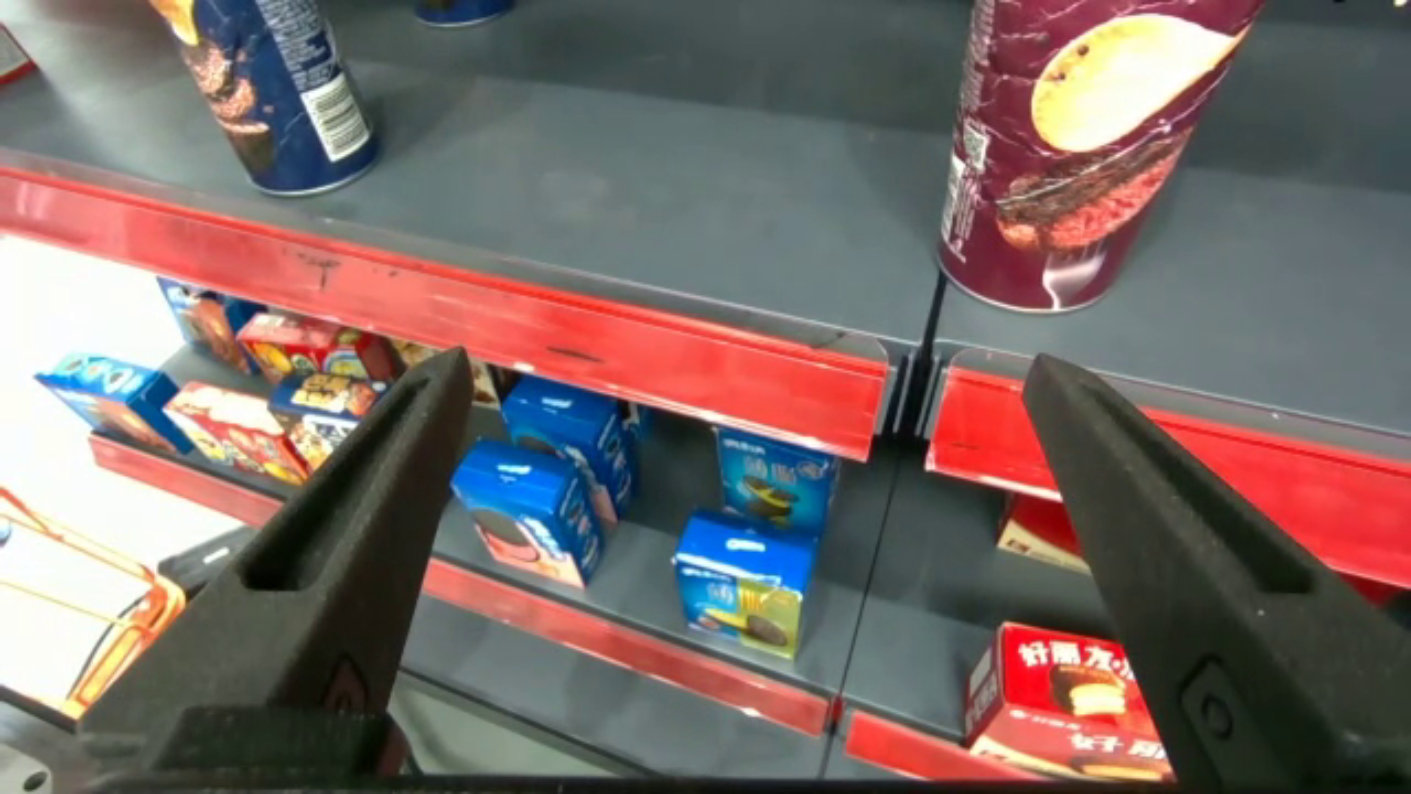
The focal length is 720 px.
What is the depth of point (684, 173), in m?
0.341
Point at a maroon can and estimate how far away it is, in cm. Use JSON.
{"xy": [1094, 73], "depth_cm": 19.6}
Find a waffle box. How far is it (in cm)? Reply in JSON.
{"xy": [115, 393], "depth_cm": 70.8}
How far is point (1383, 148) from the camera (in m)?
0.302
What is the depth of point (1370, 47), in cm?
35.6
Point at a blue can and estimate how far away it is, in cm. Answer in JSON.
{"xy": [256, 43], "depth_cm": 30.3}
